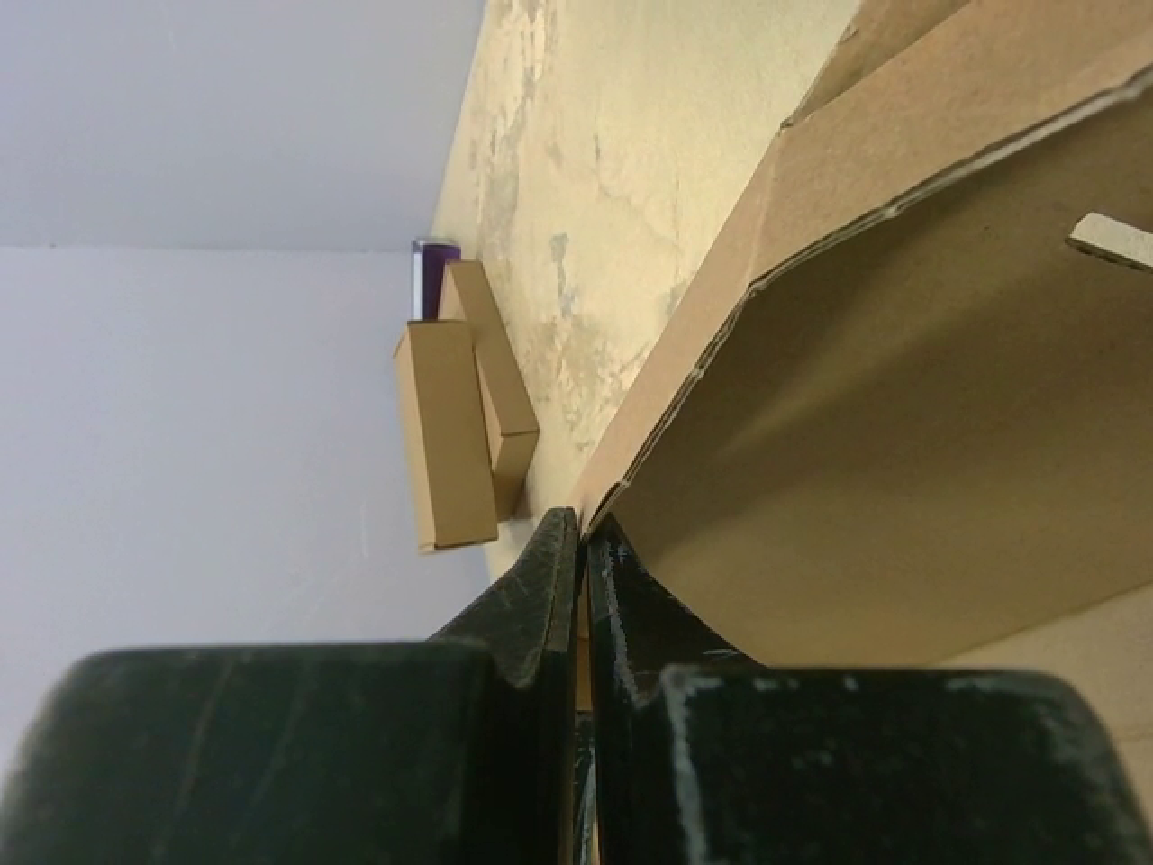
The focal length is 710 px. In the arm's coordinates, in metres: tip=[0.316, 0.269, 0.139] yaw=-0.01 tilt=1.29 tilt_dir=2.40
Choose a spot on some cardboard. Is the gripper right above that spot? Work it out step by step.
Cardboard: at (445, 449)
Where the gripper would land: (1002, 480)
Error right in the image: about -0.410 m
Error up in the image: about -0.057 m (measured parallel to the ground, though from here the point appears above the landing spot)
Image right, in the arm's axes = (cos(yaw), sin(yaw)) = (cos(-0.01), sin(-0.01)) = (1.000, -0.010)
Image up, in the arm's axes = (-sin(yaw), cos(yaw)) = (0.010, 1.000)
Move = error right * image right + error up * image up = -0.410 * (1.000, -0.010) + (-0.057) * (0.010, 1.000) = (-0.411, -0.053) m
Goal = tip + move = (0.316, 0.269) + (-0.411, -0.053) = (-0.095, 0.216) m
Distance to move = sqrt((-0.411)^2 + (-0.053)^2) = 0.414 m
Lined up (within 0.02 m)? 0.414 >= 0.02, so no
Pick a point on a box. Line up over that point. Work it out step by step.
Box: at (510, 418)
Where the gripper would land: (1002, 480)
Error right in the image: about -0.387 m
Error up in the image: about -0.032 m (measured parallel to the ground, though from here the point appears above the landing spot)
Image right, in the arm's axes = (cos(yaw), sin(yaw)) = (cos(-0.01), sin(-0.01)) = (1.000, -0.010)
Image up, in the arm's axes = (-sin(yaw), cos(yaw)) = (0.010, 1.000)
Move = error right * image right + error up * image up = -0.387 * (1.000, -0.010) + (-0.032) * (0.010, 1.000) = (-0.387, -0.028) m
Goal = tip + move = (0.316, 0.269) + (-0.387, -0.028) = (-0.071, 0.241) m
Distance to move = sqrt((-0.387)^2 + (-0.028)^2) = 0.388 m
Lined up already (within 0.02 m)? 0.388 >= 0.02, so no
